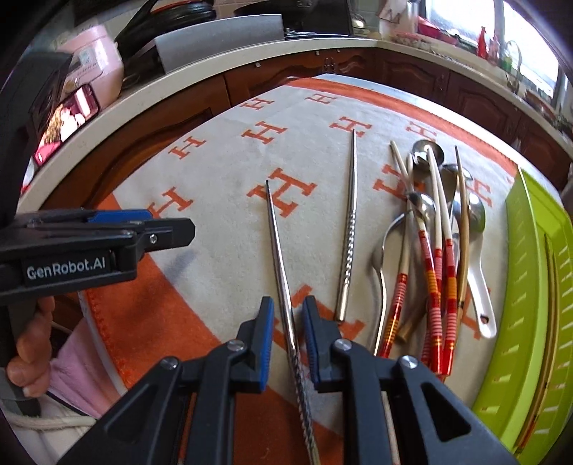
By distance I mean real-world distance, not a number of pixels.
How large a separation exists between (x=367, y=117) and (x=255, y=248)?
0.25 m

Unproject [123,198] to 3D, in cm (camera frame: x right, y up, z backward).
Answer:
(-20.6, 6.1, -21.4)

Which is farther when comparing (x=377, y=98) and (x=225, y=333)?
(x=377, y=98)

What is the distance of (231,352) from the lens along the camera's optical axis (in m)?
0.07

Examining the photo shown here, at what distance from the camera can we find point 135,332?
0.12 metres

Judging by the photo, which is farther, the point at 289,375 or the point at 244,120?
the point at 244,120

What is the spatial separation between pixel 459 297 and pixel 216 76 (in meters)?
0.50

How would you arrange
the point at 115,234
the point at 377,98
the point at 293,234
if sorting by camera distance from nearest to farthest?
the point at 115,234 → the point at 293,234 → the point at 377,98

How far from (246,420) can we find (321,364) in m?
0.07

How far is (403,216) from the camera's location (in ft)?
0.51

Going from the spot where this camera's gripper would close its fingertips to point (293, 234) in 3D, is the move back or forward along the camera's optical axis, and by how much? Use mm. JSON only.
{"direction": "forward", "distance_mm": 30}

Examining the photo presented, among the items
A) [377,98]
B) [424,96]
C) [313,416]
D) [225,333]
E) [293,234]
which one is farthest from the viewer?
[424,96]

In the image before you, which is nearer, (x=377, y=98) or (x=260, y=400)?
(x=260, y=400)

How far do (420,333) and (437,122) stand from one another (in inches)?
13.60

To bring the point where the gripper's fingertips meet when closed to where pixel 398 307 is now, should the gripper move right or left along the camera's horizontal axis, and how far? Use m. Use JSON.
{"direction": "right", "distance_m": 0.066}

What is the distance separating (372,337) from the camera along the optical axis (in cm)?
11.4

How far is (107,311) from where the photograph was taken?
0.437ft

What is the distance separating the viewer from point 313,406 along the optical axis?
9.6 centimetres

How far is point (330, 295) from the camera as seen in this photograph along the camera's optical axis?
5.18 inches

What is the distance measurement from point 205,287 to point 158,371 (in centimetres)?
8.8

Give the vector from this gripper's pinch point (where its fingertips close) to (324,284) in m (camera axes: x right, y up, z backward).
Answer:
(0.022, 0.013, -0.007)

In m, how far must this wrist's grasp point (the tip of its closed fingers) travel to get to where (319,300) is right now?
0.02

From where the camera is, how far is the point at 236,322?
12.7 centimetres

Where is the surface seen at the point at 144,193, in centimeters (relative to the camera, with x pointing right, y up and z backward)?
(-16.6, 6.2, -21.1)

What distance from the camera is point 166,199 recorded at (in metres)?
0.20

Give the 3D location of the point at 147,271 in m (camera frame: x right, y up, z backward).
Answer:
(-0.114, -0.020, -0.153)
